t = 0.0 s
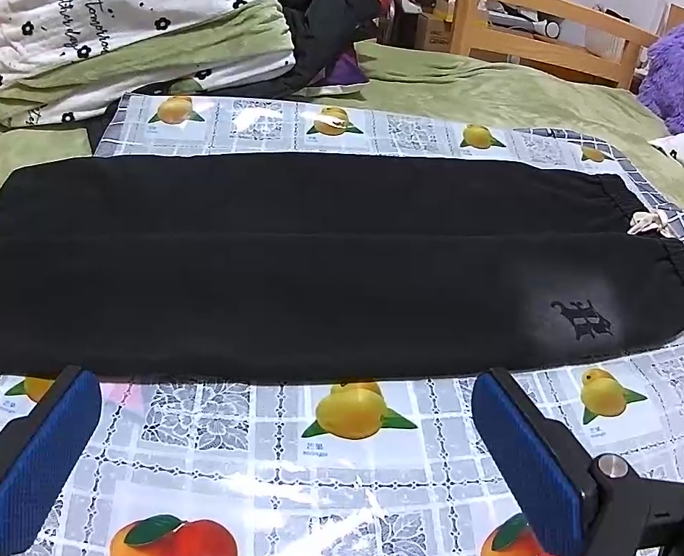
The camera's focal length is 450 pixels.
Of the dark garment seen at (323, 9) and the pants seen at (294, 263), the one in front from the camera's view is the pants.
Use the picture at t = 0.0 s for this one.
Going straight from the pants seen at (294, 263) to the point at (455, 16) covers 100.1 centimetres.
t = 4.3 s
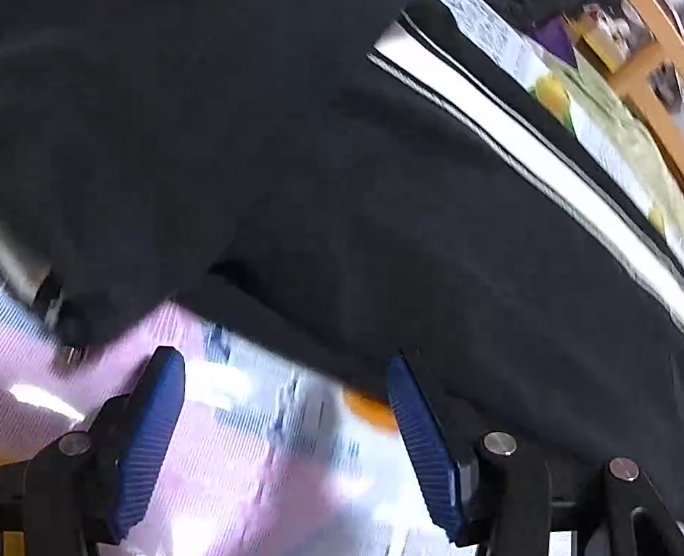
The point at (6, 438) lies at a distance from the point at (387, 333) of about 11.8 centimetres.
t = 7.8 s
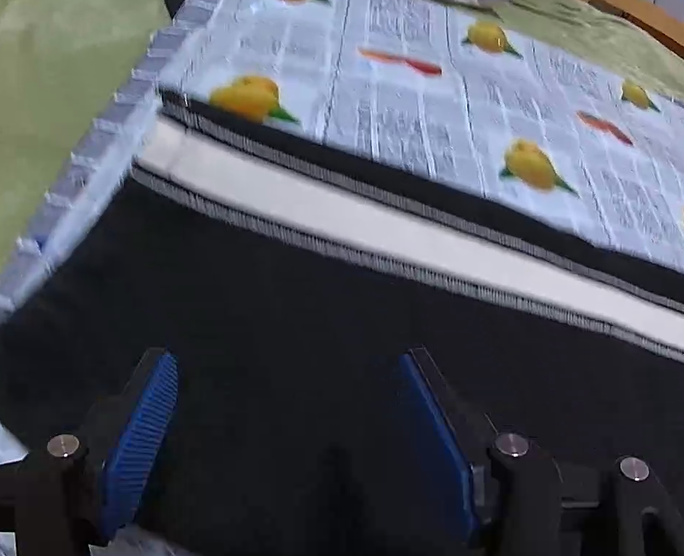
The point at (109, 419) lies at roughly 8.0 centimetres from the camera.
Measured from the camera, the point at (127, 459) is 7.4 centimetres away.
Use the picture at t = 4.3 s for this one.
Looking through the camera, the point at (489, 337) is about 16.7 centimetres away.
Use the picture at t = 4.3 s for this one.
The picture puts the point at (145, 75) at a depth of 11.8 centimetres.
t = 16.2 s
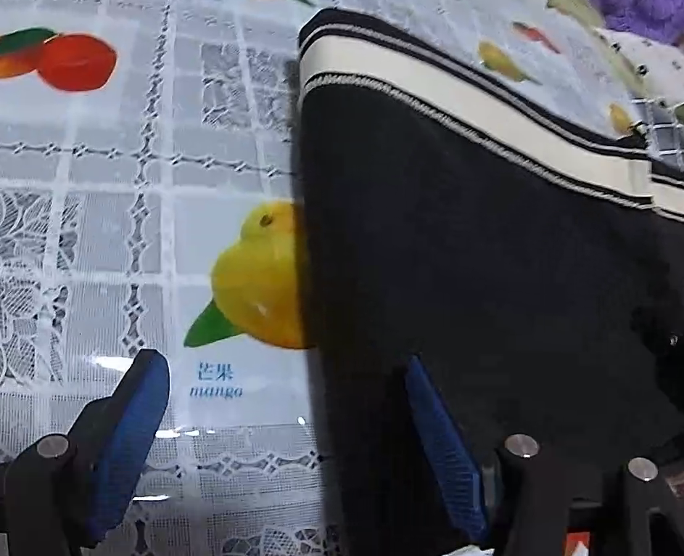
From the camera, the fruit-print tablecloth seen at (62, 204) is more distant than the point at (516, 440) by 5.5 centimetres.
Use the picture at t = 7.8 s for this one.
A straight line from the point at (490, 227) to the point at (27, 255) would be 27.9 centimetres long.
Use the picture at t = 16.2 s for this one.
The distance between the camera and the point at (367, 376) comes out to 13.3 centimetres.
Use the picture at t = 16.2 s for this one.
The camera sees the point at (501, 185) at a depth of 20.9 centimetres.
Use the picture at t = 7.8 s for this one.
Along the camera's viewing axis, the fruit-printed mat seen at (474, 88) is 39.5 centimetres out.
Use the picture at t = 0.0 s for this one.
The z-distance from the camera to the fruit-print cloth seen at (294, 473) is 29.2 centimetres.
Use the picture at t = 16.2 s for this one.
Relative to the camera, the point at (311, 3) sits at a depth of 27.9 centimetres.
